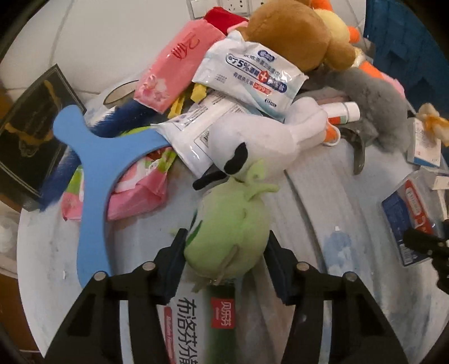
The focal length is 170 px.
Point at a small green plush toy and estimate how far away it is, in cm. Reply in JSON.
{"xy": [229, 230], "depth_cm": 8.5}
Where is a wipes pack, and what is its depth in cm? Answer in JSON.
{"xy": [240, 69], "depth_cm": 13.6}
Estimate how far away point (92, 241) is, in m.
0.12
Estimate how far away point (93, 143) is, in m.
0.15
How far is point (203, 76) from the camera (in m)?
0.14
